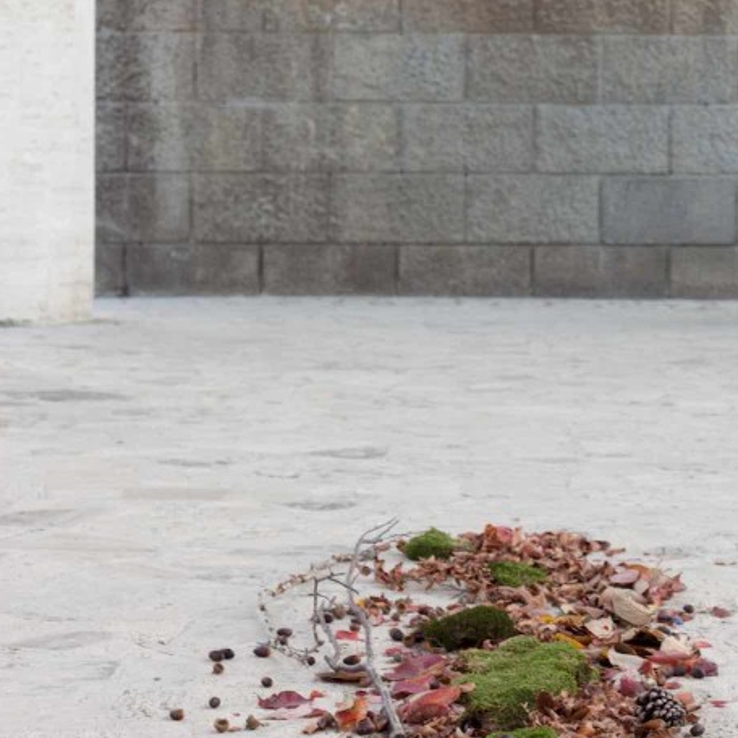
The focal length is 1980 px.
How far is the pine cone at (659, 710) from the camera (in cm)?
410.9
